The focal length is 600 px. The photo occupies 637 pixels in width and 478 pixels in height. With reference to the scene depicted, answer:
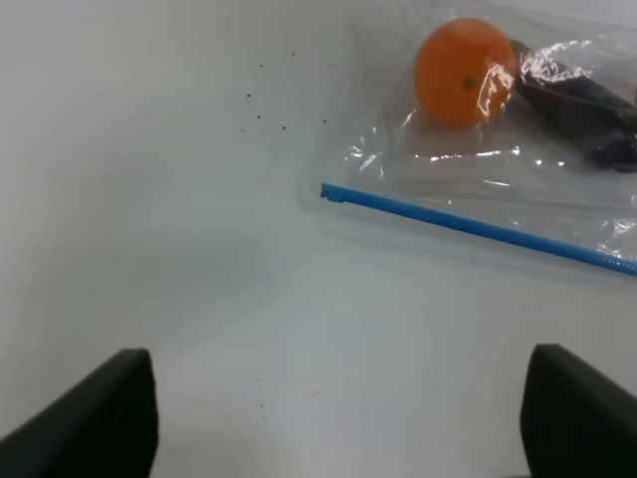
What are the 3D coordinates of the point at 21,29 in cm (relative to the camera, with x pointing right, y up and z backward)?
(-26.1, 18.4, -52.4)

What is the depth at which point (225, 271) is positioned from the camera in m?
0.396

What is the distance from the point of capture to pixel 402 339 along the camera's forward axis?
1.214ft

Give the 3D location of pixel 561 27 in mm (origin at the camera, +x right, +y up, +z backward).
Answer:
(200, 181, -513)

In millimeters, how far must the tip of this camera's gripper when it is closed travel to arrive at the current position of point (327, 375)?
239

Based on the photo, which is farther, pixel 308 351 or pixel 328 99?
pixel 328 99

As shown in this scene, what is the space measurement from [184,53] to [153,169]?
124 mm

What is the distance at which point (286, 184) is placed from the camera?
434 mm

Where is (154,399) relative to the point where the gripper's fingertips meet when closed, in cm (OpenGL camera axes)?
(-3.9, -0.3, -0.3)

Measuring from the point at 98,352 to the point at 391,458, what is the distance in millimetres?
184

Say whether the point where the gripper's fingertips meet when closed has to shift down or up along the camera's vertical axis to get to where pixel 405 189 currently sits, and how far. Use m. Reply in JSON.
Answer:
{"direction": "up", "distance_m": 0.068}

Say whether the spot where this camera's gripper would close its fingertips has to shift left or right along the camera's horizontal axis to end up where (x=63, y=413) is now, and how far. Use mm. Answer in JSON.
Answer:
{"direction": "left", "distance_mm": 44}

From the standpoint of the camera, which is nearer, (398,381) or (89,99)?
(398,381)

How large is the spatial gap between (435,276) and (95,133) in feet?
0.903

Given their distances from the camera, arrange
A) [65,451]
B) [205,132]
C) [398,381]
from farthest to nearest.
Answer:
[205,132]
[398,381]
[65,451]

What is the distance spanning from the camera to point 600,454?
3.68 inches

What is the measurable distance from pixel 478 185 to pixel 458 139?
44mm

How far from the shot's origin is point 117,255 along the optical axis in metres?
0.403

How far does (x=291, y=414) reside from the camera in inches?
13.62

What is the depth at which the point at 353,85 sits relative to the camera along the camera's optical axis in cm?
48.7

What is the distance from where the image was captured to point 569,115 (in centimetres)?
46.4

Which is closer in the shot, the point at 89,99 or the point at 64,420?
the point at 64,420

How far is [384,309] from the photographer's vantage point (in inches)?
14.99

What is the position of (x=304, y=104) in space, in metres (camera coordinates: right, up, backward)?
(-0.016, 0.109, -0.476)

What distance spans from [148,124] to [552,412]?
41.5 cm

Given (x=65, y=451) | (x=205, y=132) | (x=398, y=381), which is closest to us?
(x=65, y=451)

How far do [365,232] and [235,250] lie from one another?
0.293 feet
